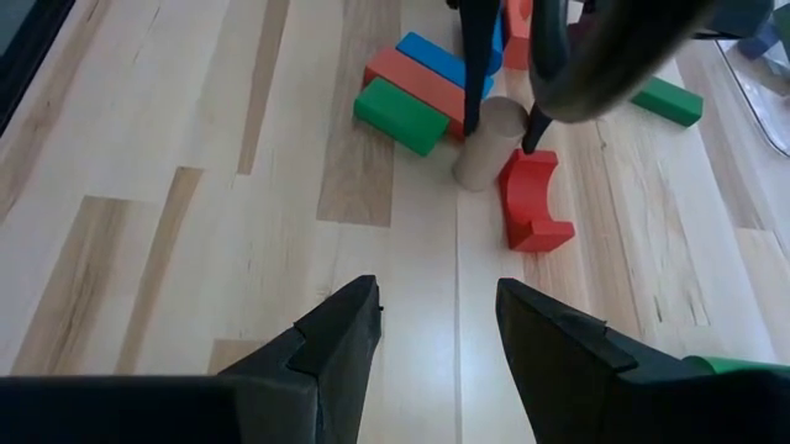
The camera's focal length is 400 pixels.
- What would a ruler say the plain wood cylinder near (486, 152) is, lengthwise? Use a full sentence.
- The maximum extent of the plain wood cylinder near (486, 152) is roughly 2.6in.
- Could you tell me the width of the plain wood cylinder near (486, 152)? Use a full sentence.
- A grasp on the plain wood cylinder near (486, 152) requires a jaw opening of about 1.0in.
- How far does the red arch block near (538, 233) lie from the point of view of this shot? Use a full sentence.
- From where the picture was taken, the red arch block near (538, 233) is about 9.3in away.
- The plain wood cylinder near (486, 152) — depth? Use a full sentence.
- From the lens, the plain wood cylinder near (486, 152) is about 9.4in away.
